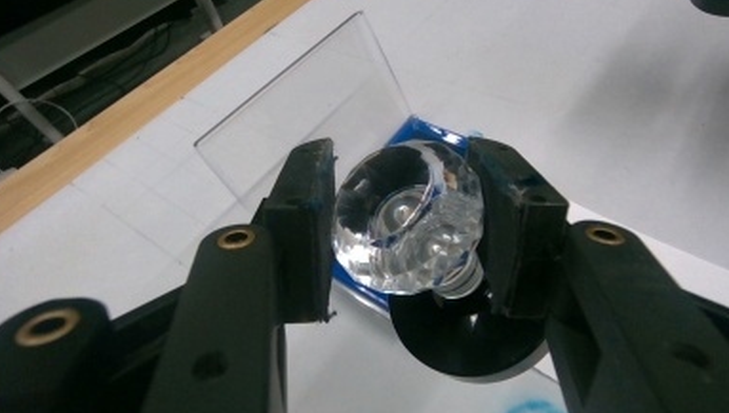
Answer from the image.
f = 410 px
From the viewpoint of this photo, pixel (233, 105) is 37.6 centimetres away.
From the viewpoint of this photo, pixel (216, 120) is 36.8 centimetres away.
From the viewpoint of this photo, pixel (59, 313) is 6.2 centimetres away.
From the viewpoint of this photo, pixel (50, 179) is 38.3 centimetres away.
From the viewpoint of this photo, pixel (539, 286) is 8.5 centimetres away.
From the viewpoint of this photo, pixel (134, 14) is 152.5 centimetres away.
